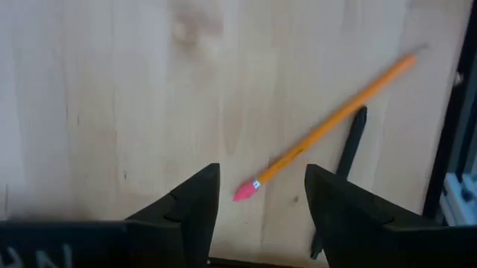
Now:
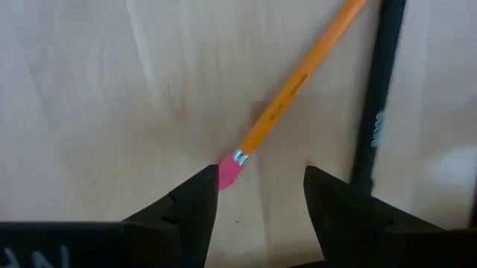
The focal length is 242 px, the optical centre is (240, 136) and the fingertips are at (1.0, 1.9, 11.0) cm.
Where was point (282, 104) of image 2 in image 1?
[286, 161]
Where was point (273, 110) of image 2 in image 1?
[281, 163]
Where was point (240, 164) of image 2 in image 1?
[256, 188]
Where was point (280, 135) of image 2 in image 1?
[282, 179]
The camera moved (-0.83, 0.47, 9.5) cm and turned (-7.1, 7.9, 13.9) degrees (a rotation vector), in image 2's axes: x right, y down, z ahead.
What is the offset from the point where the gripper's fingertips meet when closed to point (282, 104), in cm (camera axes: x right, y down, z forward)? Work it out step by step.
Match in image 1: (286, 161)
Lens distortion: small
Without the rotation = (286, 161) rotated by (7.1, -7.9, -13.9) degrees = (253, 123)
Shift in x = 253 - 282 = -29 px
Pixels from centre = 253 - 240 = 13 px
Depth = (focal length × move right - pixels from centre × move ahead) / shift = (242 × (-0.83) - 13 × 9.5) / (-29) = (-200.86 - 123.5) / (-29) = -324.36 / (-29) = 11.2 cm
Right of the camera = (x - centre x) × depth / focal length = (282 - 240) × 11.2 / 242 = 1.9 cm
Down from the camera = (y - centre y) × depth / focal length = (104 - 136) × 11.2 / 242 = -1.5 cm
Offset = (right, down, depth) - fingertips = (1.9, -1.5, 11.2) - (1.0, 1.9, 11.0) = (0.9, -3.4, 0.2) cm
Between the fingers? no
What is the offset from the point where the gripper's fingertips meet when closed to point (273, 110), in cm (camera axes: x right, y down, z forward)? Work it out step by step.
Match in image 1: (281, 163)
Lens distortion: small
Without the rotation = (281, 163) rotated by (7.1, -7.9, -13.9) degrees = (249, 127)
Shift in x = 249 - 273 = -24 px
Pixels from centre = 249 - 240 = 9 px
Depth = (focal length × move right - pixels from centre × move ahead) / shift = (242 × (-0.83) - 9 × 9.5) / (-24) = (-200.86 - 85.5) / (-24) = -286.36 / (-24) = 11.9 cm
Right of the camera = (x - centre x) × depth / focal length = (273 - 240) × 11.9 / 242 = 1.6 cm
Down from the camera = (y - centre y) × depth / focal length = (110 - 136) × 11.9 / 242 = -1.3 cm
Offset = (right, down, depth) - fingertips = (1.6, -1.3, 11.9) - (1.0, 1.9, 11.0) = (0.6, -3.2, 0.9) cm
Between the fingers? no
